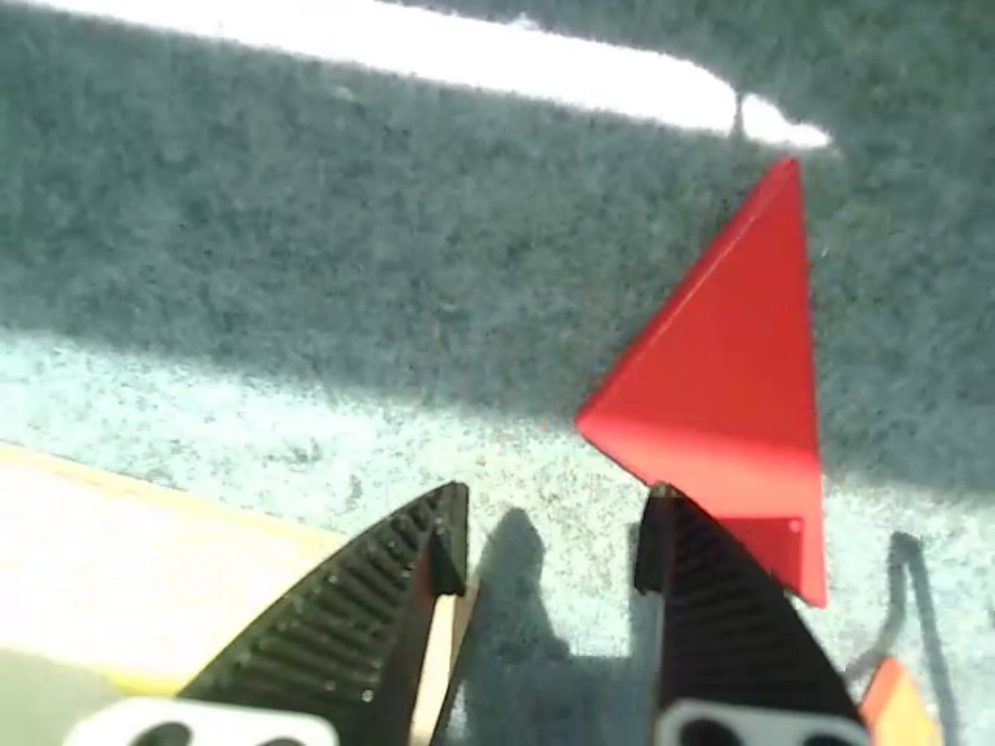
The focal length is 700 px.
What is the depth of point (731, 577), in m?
0.100
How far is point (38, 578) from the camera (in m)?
0.160
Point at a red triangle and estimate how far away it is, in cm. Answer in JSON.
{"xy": [703, 411], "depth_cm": 14.8}
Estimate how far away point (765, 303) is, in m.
0.143
